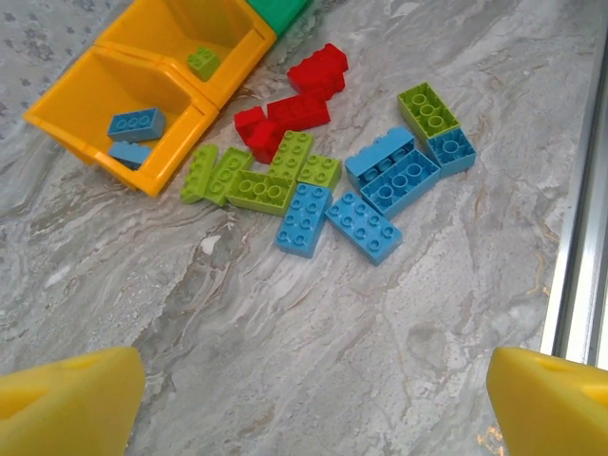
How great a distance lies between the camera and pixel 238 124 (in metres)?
0.39

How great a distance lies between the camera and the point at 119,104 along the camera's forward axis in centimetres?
48.0

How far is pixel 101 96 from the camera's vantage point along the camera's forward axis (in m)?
0.46

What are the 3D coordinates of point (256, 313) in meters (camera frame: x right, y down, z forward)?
(-0.046, 0.074, 0.325)

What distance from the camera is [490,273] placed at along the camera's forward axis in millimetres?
291

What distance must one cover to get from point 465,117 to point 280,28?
24.4 centimetres

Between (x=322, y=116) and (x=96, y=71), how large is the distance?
0.29m

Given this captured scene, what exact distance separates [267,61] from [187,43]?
0.14 m

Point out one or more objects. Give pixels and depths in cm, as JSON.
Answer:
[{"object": "loose legos", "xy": [313, 190], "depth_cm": 33.8}, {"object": "table", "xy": [285, 361], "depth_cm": 30.1}]

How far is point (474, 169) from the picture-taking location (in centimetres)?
33.4

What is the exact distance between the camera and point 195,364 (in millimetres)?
318

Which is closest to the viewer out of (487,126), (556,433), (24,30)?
(556,433)

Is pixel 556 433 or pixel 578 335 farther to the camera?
pixel 578 335

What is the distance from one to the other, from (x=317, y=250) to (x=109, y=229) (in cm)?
24.1

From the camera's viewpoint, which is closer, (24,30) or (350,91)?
(350,91)

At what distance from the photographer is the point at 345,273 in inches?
12.65

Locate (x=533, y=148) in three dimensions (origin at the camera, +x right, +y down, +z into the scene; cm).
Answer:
(20.0, -7.1, 32.9)

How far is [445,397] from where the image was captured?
0.26 meters
